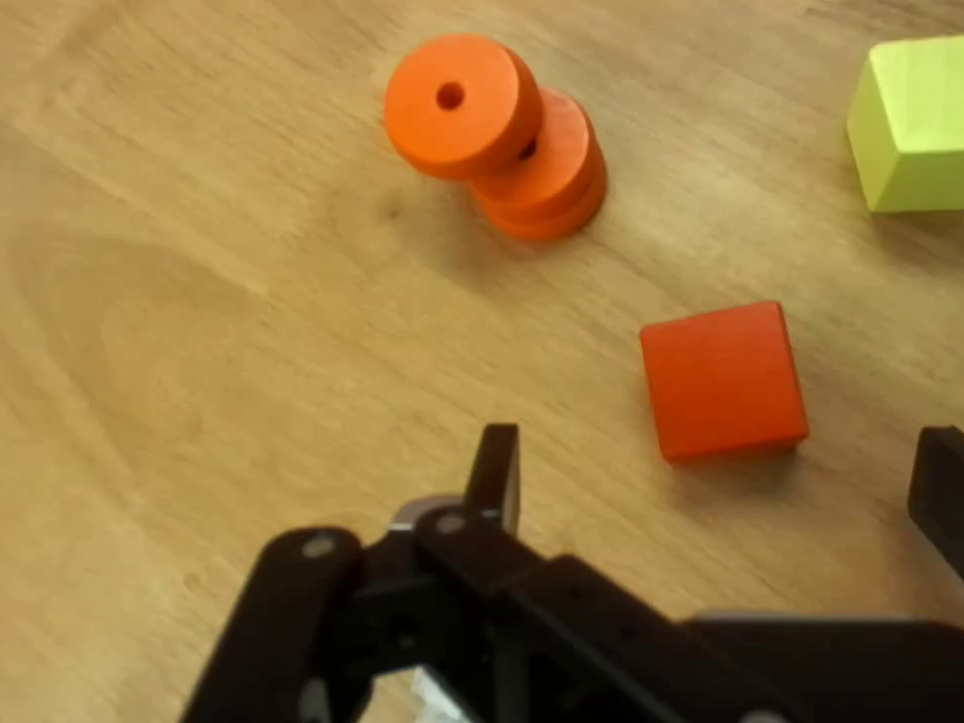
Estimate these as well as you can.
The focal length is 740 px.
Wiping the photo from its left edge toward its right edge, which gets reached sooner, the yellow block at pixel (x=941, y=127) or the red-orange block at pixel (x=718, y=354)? The red-orange block
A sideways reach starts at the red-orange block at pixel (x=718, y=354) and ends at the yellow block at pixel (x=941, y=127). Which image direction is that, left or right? Right
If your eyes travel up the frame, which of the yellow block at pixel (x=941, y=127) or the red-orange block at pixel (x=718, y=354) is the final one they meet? The yellow block
